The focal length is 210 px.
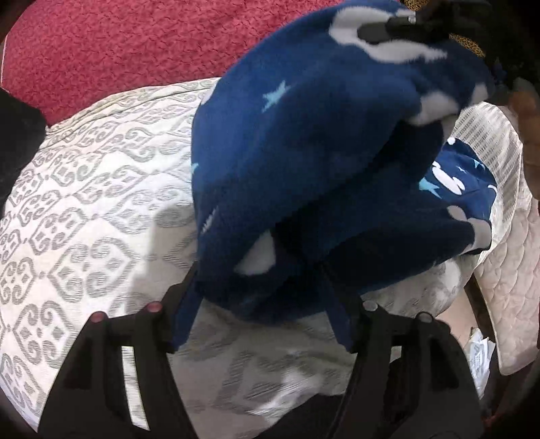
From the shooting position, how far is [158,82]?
13.70 inches

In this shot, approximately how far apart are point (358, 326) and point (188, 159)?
246mm

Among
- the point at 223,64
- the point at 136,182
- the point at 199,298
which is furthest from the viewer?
the point at 223,64

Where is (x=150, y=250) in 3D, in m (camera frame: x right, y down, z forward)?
(-0.094, 0.028, 0.155)

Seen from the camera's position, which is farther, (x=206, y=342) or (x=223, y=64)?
(x=223, y=64)

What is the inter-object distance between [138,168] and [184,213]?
109 millimetres

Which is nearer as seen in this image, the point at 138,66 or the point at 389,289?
the point at 389,289

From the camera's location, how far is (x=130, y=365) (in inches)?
3.27

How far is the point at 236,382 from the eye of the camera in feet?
0.28

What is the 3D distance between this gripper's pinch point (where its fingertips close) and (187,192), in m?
0.12

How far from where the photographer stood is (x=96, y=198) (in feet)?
0.62

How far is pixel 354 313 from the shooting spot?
0.07 metres

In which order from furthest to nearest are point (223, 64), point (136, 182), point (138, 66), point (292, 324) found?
point (223, 64), point (138, 66), point (136, 182), point (292, 324)

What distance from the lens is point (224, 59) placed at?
1.192 ft

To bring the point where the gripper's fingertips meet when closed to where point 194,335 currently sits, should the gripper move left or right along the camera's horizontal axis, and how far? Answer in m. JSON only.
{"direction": "left", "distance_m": 0.040}

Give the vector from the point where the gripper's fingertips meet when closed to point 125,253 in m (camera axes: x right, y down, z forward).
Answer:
(-0.118, -0.003, 0.018)

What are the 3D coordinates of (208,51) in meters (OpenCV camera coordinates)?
(-0.119, -0.360, 0.336)

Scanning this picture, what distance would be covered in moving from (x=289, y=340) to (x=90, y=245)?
19.1 cm

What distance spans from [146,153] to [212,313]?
0.753ft

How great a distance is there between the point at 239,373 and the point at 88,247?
174mm

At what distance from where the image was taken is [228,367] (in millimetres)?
92

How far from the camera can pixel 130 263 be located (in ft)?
0.47

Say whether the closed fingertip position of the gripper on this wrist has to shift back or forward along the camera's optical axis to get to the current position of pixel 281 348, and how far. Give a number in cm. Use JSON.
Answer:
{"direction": "back", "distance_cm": 2.6}

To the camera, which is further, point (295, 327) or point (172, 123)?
point (172, 123)

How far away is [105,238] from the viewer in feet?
0.51

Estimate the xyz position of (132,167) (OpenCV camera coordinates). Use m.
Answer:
(-0.169, -0.064, 0.225)

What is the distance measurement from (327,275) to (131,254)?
0.498ft
